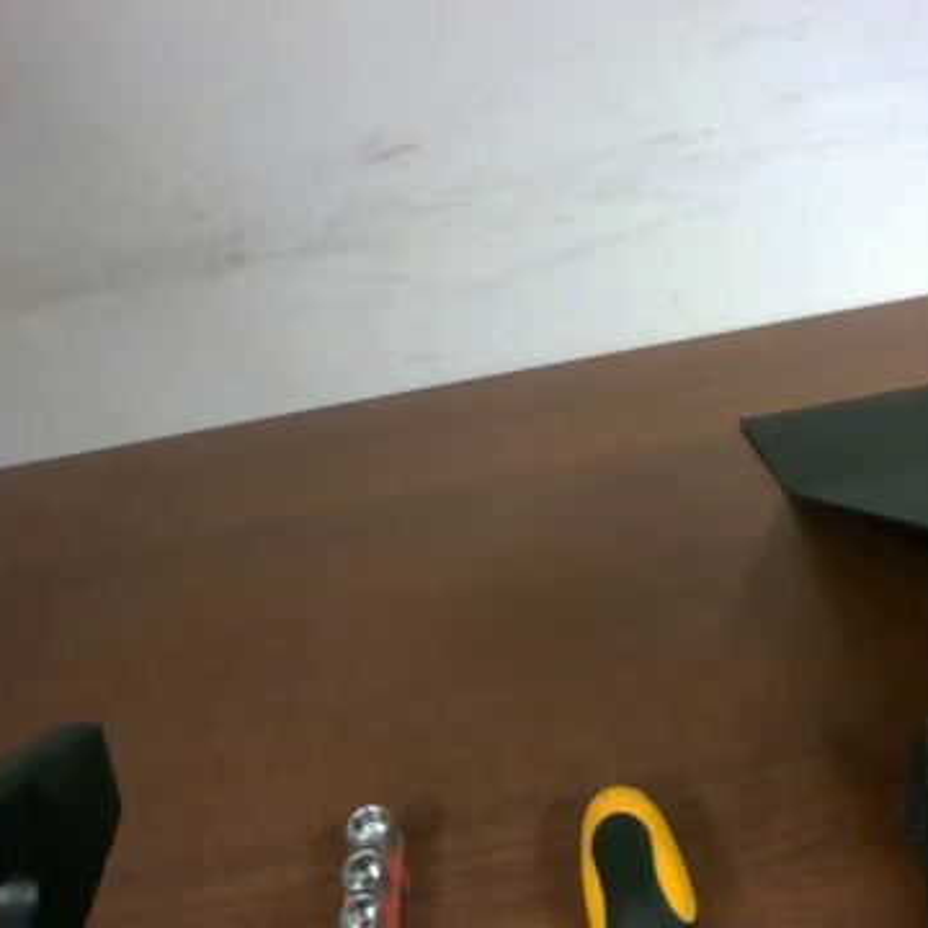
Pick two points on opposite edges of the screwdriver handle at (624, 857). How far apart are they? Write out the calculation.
Real size ≈ 2.9 cm
Opposite edges: (581, 857), (681, 857)
Size in pixels = 681 − 581 = 100 px
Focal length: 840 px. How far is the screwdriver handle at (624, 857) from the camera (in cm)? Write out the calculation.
Distance from the camera = focal length × real size / size in pixels = 840 × 2.9 / 100 = 24.4 cm
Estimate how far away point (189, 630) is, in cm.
41.5
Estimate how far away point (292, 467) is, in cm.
55.3
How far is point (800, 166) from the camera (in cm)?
57.8
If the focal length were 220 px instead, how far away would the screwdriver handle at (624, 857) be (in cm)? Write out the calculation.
Distance from the camera = focal length × real size / size in pixels = 220 × 2.9 / 100 = 6.4 cm
